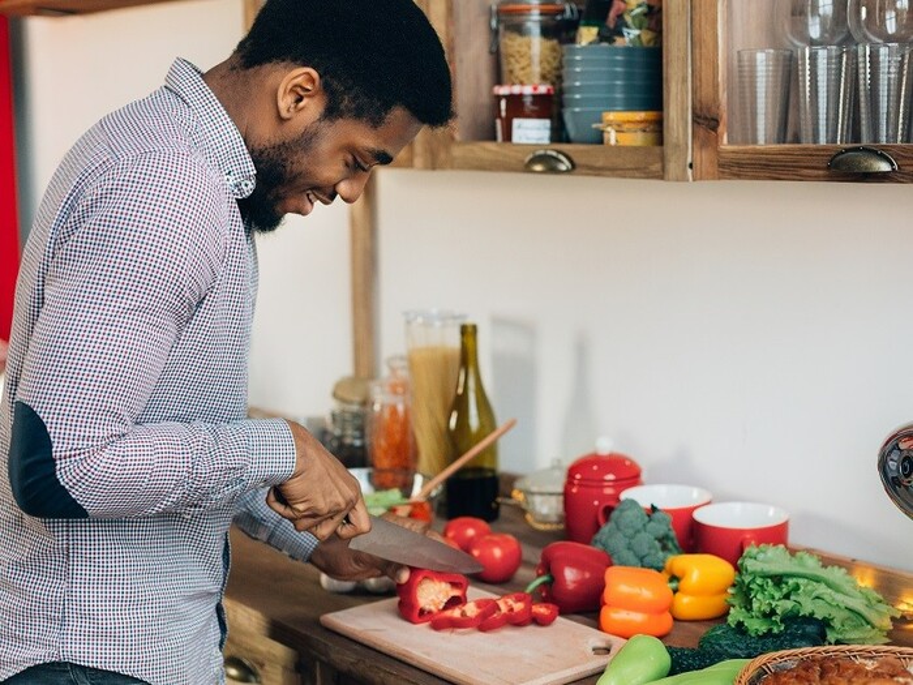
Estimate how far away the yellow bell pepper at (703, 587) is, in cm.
232.4
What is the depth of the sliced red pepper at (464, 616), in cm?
229.2
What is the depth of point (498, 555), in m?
2.476
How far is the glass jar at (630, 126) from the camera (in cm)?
237.3
